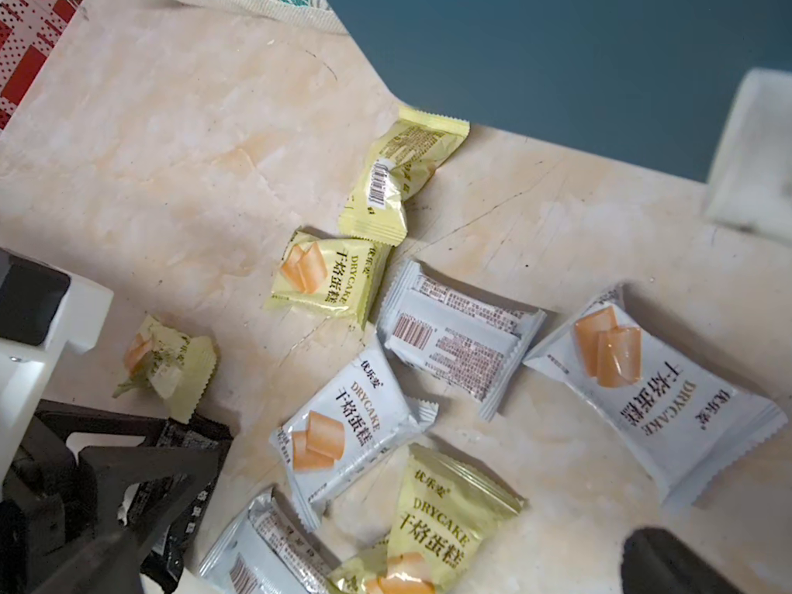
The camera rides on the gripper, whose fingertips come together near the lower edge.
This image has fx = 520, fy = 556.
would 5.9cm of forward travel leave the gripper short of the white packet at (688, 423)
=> Yes.
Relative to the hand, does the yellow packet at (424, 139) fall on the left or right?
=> Pretty sure it's right.
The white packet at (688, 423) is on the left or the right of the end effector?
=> It's right for the white packet at (688, 423).
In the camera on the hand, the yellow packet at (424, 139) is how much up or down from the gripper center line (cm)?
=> Go 2.2cm up.
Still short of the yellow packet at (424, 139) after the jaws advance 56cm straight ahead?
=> No.
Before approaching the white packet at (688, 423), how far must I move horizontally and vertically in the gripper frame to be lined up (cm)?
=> It's 12.3cm right and 5.2cm down in the gripper's frame.
